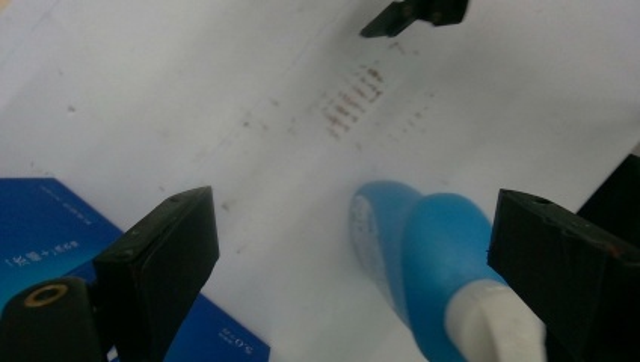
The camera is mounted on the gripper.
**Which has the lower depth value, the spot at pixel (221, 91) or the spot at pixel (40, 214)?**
The spot at pixel (40, 214) sits closer.

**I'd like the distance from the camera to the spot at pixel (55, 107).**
About 281 mm.

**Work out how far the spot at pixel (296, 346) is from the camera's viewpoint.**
It's about 309 mm away.

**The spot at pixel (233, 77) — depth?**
The depth is 290 mm.

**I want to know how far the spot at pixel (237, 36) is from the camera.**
The depth is 289 mm.

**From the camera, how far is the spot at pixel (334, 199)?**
304 mm.

